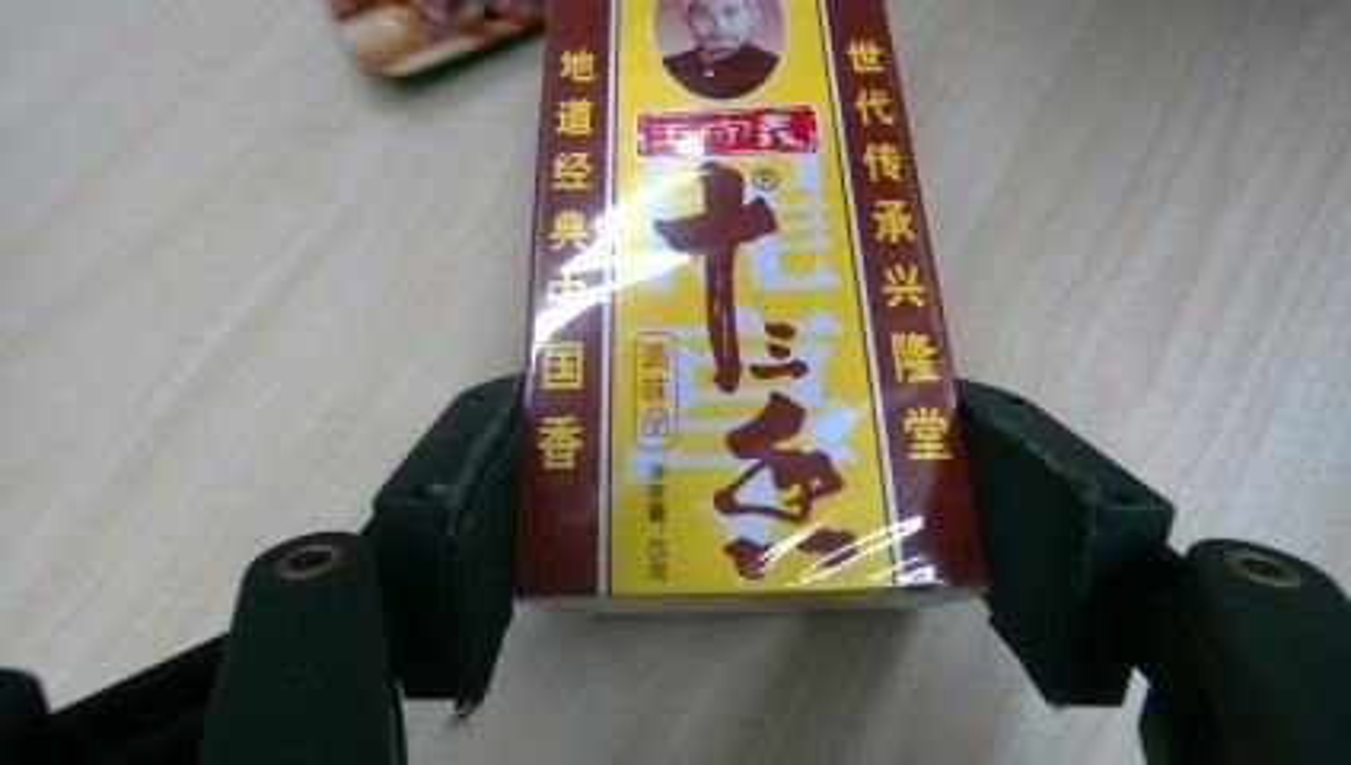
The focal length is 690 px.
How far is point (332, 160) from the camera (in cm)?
15.7
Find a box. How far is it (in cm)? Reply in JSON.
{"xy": [740, 320], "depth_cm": 8.6}
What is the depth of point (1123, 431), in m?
0.118
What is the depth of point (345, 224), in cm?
15.0
